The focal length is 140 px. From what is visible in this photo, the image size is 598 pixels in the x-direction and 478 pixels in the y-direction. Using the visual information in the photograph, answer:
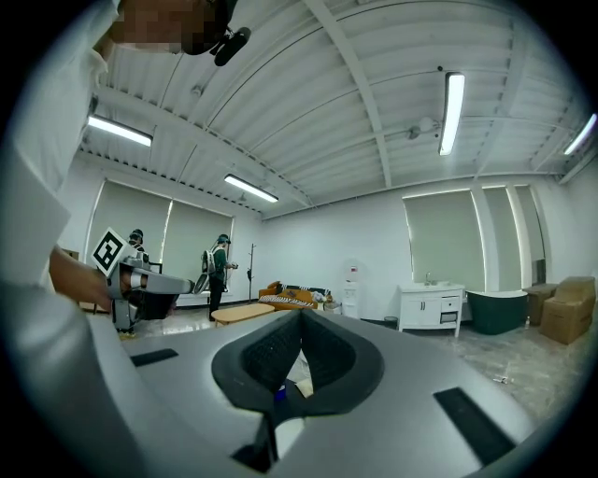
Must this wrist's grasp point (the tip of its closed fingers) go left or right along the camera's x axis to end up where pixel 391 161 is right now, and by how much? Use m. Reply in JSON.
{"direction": "right", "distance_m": 1.584}

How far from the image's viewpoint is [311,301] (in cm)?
286.2

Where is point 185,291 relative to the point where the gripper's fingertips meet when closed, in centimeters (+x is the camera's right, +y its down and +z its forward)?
(-20.2, 4.1, 9.7)

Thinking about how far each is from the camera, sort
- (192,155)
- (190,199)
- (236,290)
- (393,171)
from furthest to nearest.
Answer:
(236,290) > (190,199) > (393,171) > (192,155)

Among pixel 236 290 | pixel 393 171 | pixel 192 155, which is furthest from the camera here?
pixel 236 290

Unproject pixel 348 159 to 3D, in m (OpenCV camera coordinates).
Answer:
(0.795, -1.385, 2.166)

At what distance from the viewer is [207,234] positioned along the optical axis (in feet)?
11.25

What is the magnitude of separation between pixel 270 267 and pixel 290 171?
2885mm

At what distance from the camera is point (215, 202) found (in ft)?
11.46

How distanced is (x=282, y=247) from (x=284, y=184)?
1.92m

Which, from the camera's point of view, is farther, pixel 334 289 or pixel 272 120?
pixel 334 289

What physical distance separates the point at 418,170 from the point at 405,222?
108.0 centimetres

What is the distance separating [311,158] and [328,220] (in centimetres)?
164.9

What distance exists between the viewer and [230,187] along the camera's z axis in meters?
3.08

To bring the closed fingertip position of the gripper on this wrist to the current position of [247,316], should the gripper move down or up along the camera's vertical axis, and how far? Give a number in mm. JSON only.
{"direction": "down", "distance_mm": 1001}

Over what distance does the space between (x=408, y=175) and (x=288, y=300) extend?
373.0cm

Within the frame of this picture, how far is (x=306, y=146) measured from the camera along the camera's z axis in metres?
1.95

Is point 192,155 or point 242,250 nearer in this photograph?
point 192,155

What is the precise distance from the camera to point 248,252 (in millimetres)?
4327

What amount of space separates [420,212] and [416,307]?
183.0 centimetres

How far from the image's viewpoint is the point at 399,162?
205.3 cm

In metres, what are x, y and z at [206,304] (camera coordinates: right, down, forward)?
(-2.455, 1.674, 3.033)

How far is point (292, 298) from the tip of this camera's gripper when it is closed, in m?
3.32

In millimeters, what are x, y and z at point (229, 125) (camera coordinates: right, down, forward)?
(-976, -1545, 1474)

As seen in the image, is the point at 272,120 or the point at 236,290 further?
the point at 236,290

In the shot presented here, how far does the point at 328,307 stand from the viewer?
8.048ft

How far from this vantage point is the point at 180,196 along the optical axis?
2737mm
